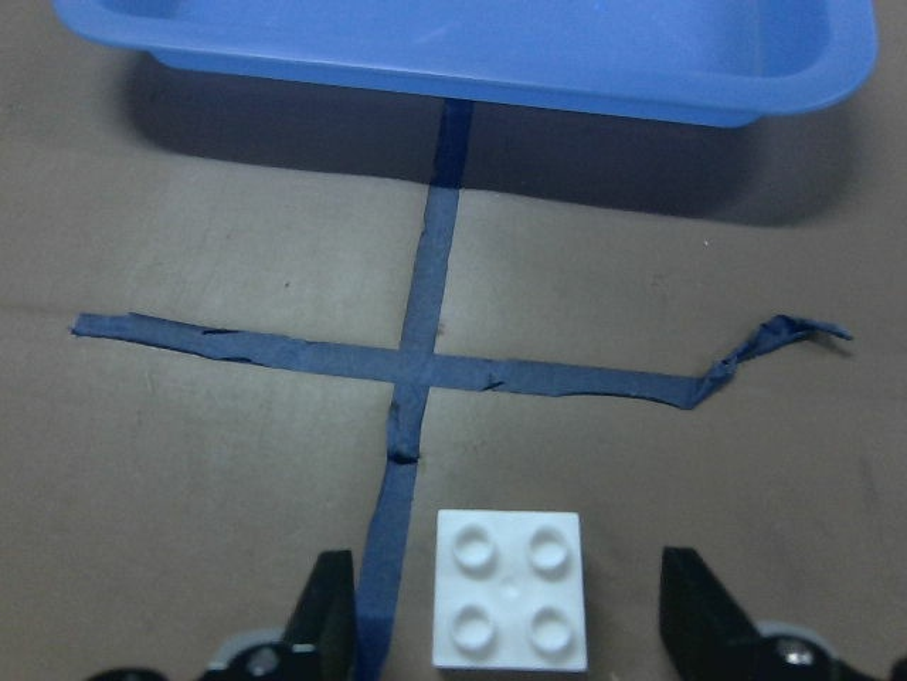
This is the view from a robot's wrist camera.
offset fingertips→the blue tray at (754,53), gripper frame, all three axes
[m] Leave out the unit. Use signs: + is left and down and forward. -> [-0.094, -0.154, 0.088]
